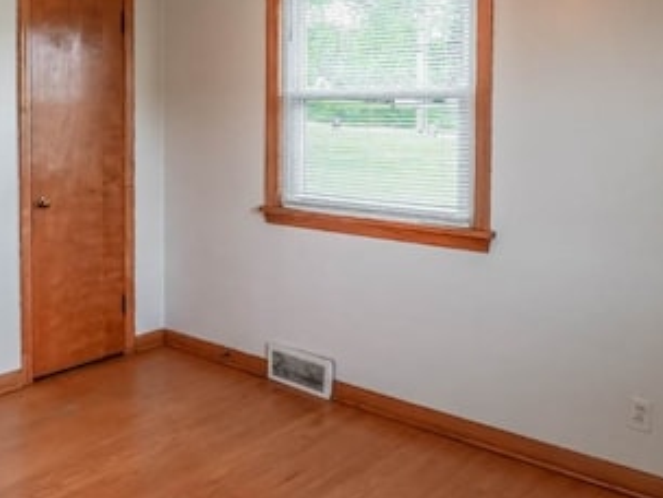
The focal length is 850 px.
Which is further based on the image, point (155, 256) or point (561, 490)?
point (155, 256)

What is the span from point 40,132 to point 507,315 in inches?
93.6

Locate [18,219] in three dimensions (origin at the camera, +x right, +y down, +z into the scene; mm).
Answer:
(-1552, -148, 4041)

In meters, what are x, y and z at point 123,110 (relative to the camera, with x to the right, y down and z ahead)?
(-1.14, -0.77, 4.57)

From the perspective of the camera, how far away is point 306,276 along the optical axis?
14.0ft

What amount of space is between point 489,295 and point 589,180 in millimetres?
623

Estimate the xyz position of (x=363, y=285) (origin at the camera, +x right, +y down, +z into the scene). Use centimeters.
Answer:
(14, 17, 407)

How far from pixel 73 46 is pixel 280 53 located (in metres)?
1.07

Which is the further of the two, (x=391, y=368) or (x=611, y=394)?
(x=391, y=368)

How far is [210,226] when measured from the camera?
4.68 meters

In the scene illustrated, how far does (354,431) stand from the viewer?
3824 millimetres

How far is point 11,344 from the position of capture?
408 cm

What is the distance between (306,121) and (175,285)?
4.36 feet

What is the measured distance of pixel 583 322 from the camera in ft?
11.3

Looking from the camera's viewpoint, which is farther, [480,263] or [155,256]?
[155,256]

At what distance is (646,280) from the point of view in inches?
129

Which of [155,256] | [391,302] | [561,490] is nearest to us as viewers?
[561,490]

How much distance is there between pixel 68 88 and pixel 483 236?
2.20m

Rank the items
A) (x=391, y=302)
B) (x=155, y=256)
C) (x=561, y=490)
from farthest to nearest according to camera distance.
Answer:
1. (x=155, y=256)
2. (x=391, y=302)
3. (x=561, y=490)

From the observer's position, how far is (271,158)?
434 cm

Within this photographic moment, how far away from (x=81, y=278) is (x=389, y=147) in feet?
5.84

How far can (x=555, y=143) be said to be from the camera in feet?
11.3

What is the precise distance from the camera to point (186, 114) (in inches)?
185
